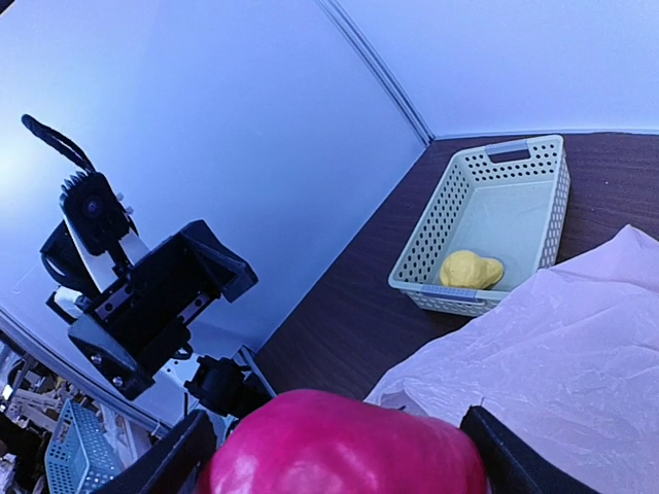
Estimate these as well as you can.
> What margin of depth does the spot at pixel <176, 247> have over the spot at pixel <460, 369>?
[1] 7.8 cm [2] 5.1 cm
[2]
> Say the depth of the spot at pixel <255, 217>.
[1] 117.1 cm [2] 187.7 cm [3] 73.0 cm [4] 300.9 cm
[3]
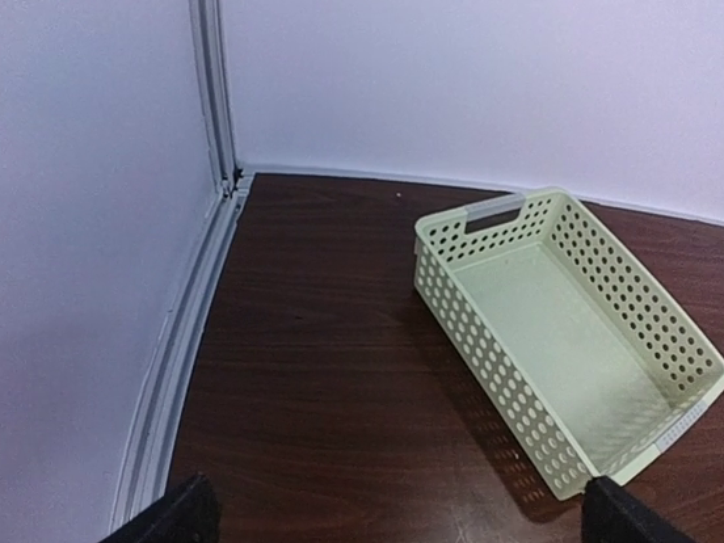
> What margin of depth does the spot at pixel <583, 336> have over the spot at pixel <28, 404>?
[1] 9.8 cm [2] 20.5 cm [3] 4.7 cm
[2]
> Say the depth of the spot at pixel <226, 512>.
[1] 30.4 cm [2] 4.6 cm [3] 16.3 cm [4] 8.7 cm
[1]
